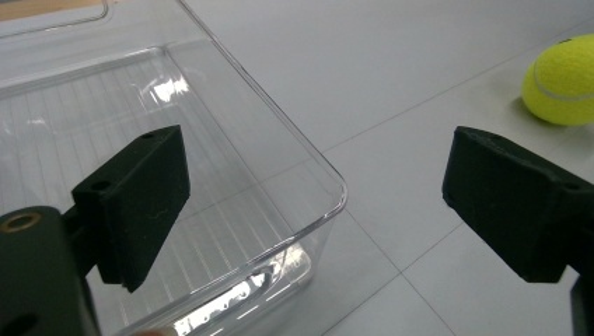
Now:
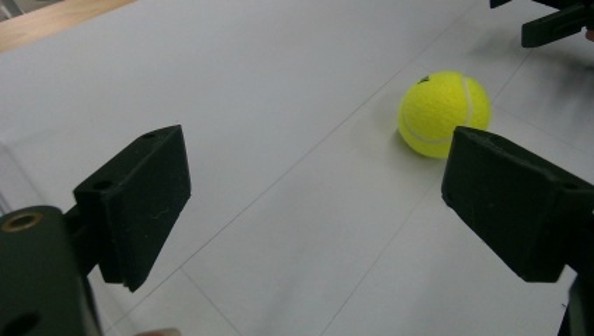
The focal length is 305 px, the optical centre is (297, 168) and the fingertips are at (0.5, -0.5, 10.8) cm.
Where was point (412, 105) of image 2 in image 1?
[548, 61]
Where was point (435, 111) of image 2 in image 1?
[578, 65]
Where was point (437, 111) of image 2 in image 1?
[581, 64]
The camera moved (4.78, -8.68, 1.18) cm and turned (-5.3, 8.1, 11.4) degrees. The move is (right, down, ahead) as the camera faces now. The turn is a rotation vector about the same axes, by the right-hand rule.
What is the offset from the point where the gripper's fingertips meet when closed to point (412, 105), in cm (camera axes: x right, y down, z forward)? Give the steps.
In image 1: (548, 61)
Lens distortion: small
Without the rotation = (548, 61) rotated by (5.3, -8.1, -11.4) degrees = (465, -2)
Shift in y = -2 - 105 = -107 px
Pixels from centre = -2 - 168 = -170 px
Depth = (focal length * move down - pixels from centre * move ahead) / shift = (305 * (-8.68) - (-170) * 1.18) / (-107) = (-2647.4 - (-200.6)) / (-107) = -2446.8 / (-107) = 22.9 cm
Right of the camera = (x - centre x) * depth / focal length = (412 - 297) * 22.9 / 305 = 8.6 cm
Down from the camera = (y - centre y) * depth / focal length = (105 - 168) * 22.9 / 305 = -4.7 cm
Offset = (right, down, depth) - fingertips = (8.6, -4.7, 22.9) - (0.5, -0.5, 10.8) = (8.1, -4.2, 12.1) cm
Between the fingers? no
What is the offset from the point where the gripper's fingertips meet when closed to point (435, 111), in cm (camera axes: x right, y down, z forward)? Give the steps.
In image 1: (578, 65)
Lens distortion: small
Without the rotation = (578, 65) rotated by (5.3, -8.1, -11.4) degrees = (491, -1)
Shift in y = -1 - 111 = -112 px
Pixels from centre = -1 - 168 = -169 px
Depth = (focal length * move down - pixels from centre * move ahead) / shift = (305 * (-8.68) - (-169) * 1.18) / (-112) = (-2647.4 - (-199.42)) / (-112) = -2447.98 / (-112) = 21.9 cm
Right of the camera = (x - centre x) * depth / focal length = (435 - 297) * 21.9 / 305 = 9.9 cm
Down from the camera = (y - centre y) * depth / focal length = (111 - 168) * 21.9 / 305 = -4.1 cm
Offset = (right, down, depth) - fingertips = (9.9, -4.1, 21.9) - (0.5, -0.5, 10.8) = (9.4, -3.6, 11.1) cm
Between the fingers? no
